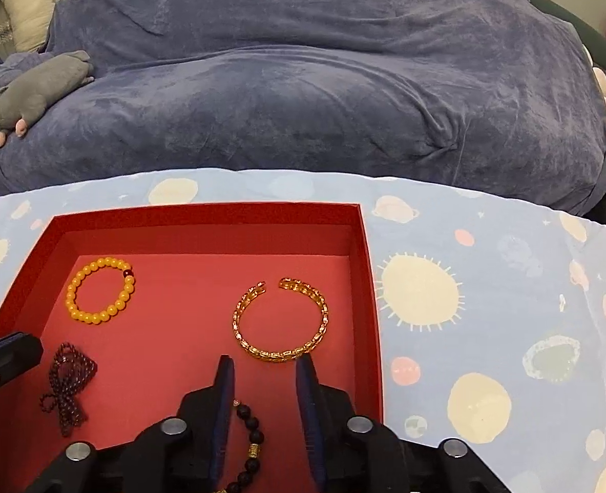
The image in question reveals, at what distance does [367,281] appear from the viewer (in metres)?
0.163

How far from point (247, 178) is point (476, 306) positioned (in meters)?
0.233

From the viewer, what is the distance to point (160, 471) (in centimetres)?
5.1

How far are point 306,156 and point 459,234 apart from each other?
0.508 m

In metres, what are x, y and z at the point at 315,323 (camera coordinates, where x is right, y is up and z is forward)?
(0.008, -0.047, 0.193)

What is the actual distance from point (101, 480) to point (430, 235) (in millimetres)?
263

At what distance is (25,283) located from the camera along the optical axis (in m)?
0.167

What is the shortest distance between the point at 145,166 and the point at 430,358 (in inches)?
30.07

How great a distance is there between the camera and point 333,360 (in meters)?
0.176

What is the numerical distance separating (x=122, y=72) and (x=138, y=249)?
1.105 meters

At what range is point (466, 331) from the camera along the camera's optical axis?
191 mm

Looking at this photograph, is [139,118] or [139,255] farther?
[139,118]

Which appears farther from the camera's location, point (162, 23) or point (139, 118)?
point (162, 23)

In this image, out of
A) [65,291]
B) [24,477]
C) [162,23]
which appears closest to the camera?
[24,477]

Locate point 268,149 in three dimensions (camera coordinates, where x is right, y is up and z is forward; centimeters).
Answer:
(-7.3, 22.2, 69.6)

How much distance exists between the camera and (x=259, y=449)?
0.137 metres

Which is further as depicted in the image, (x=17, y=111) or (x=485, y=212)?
(x=17, y=111)

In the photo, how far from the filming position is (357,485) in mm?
60

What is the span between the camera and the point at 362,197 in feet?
0.928

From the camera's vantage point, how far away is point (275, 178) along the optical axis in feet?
1.001

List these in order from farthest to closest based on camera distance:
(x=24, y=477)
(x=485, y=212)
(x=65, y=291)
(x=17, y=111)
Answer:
1. (x=17, y=111)
2. (x=485, y=212)
3. (x=65, y=291)
4. (x=24, y=477)

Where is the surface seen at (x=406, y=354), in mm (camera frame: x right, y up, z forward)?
(65, -64, 180)

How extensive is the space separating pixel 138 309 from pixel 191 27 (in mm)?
1088
